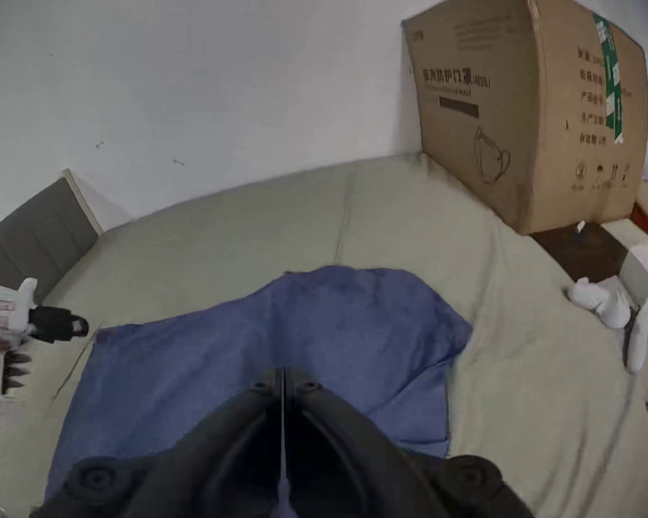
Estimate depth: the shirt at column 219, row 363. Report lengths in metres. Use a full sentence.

The shirt at column 219, row 363 appears at a camera distance of 0.326 m.

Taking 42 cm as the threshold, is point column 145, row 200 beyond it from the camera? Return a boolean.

True

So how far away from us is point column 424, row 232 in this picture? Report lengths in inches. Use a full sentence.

The estimated depth of point column 424, row 232 from the camera is 20.0 in.

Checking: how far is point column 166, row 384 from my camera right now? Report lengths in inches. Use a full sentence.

In camera coordinates, point column 166, row 384 has a depth of 11.9 in.

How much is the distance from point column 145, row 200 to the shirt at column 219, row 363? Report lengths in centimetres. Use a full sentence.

The actual distance between point column 145, row 200 and the shirt at column 219, row 363 is close to 98.4 cm.

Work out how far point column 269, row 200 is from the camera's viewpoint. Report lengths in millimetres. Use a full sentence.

The range from the camera to point column 269, row 200 is 776 mm.

